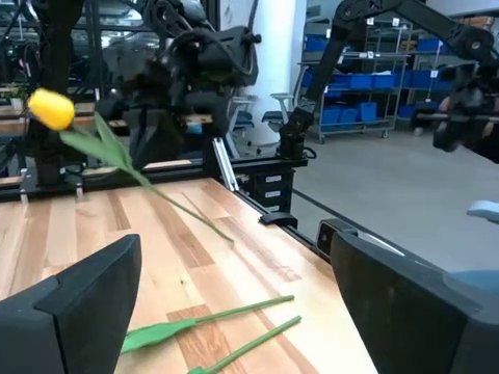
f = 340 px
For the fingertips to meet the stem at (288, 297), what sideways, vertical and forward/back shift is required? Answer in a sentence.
I'd say 0.08 metres to the right, 0.20 metres down and 0.24 metres forward.
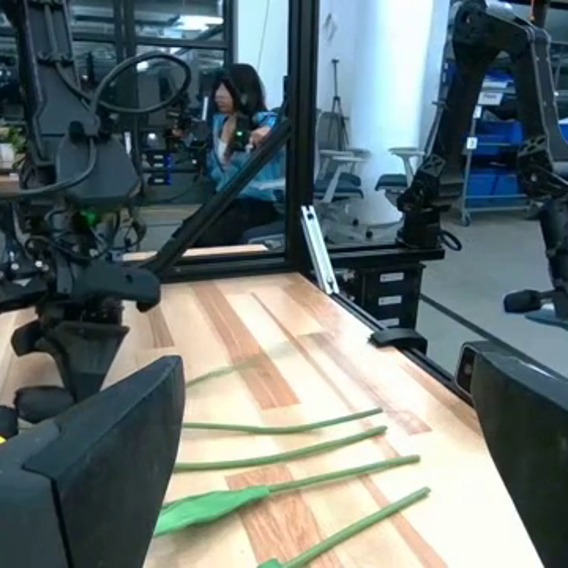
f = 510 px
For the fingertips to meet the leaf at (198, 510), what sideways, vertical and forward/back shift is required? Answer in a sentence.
I'd say 0.07 metres to the left, 0.20 metres down and 0.17 metres forward.
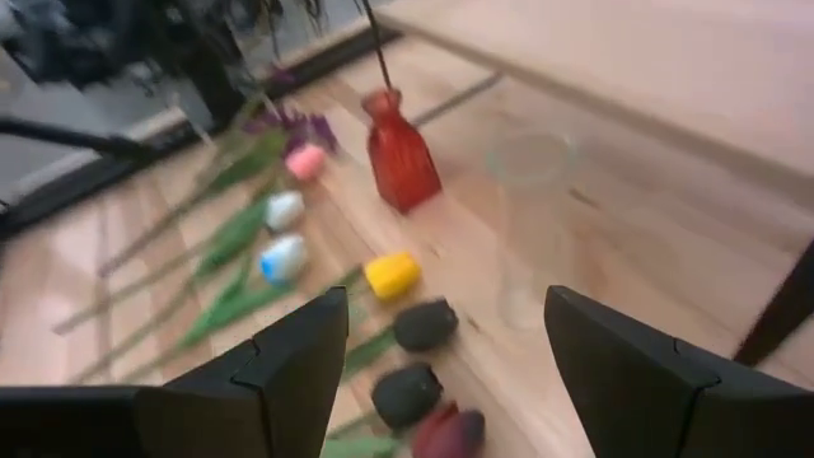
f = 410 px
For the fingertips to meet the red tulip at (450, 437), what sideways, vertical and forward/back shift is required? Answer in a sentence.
I'd say 0.01 metres to the right, 0.14 metres down and 0.08 metres forward.
